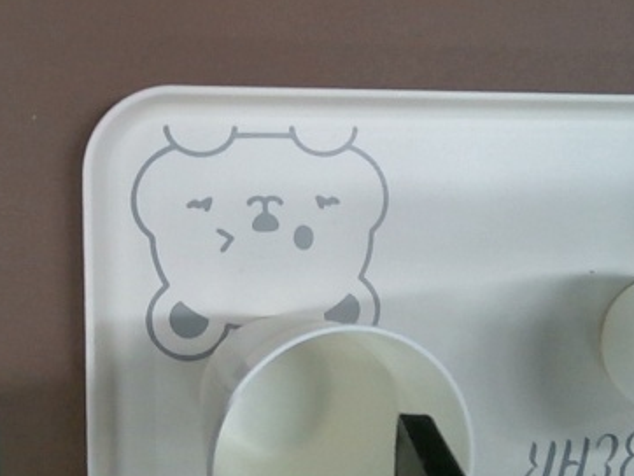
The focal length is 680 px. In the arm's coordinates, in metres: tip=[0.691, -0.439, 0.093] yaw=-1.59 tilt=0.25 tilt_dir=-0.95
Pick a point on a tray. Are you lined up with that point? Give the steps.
Tray: at (515, 189)
Going straight down, the gripper lands at: (161, 375)
Gap right in the image ≈ 0.152 m
Gap up in the image ≈ 0.069 m
Image right, in the arm's axes = (cos(yaw), sin(yaw)) = (cos(-1.59), sin(-1.59)) = (-0.019, -1.000)
Image up, in the arm's axes = (-sin(yaw), cos(yaw)) = (1.000, -0.019)
Move = gap right * image right + gap up * image up = 0.152 * (-0.019, -1.000) + 0.069 * (1.000, -0.019) = (0.066, -0.153) m
New position = tip + move = (0.691, -0.439) + (0.066, -0.153) = (0.757, -0.592) m
Length of the move = sqrt(0.066^2 + (-0.153)^2) = 0.167 m
Lined up (within 0.02 m)? 0.167 >= 0.02, so no
